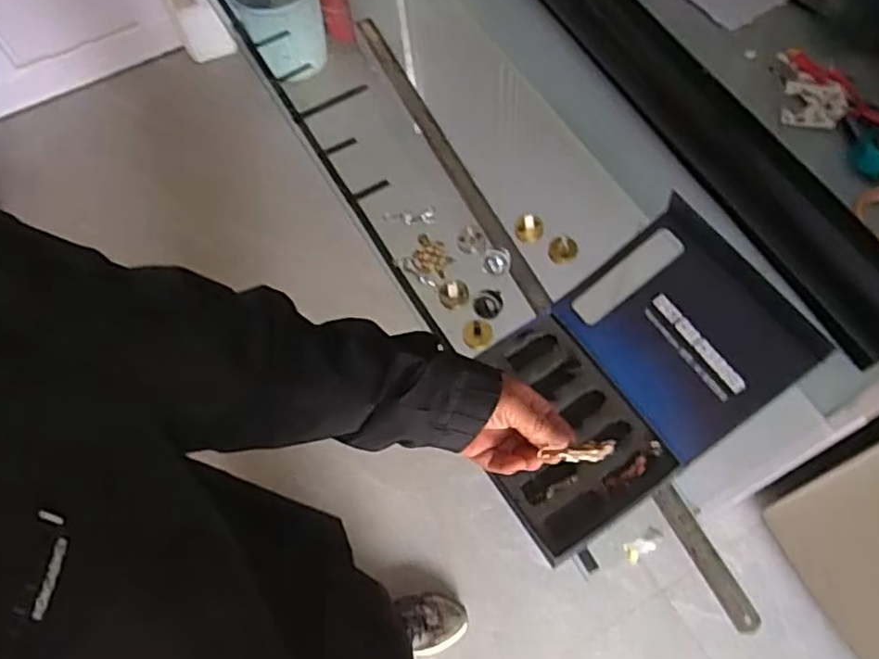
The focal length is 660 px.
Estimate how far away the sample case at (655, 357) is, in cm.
74.5
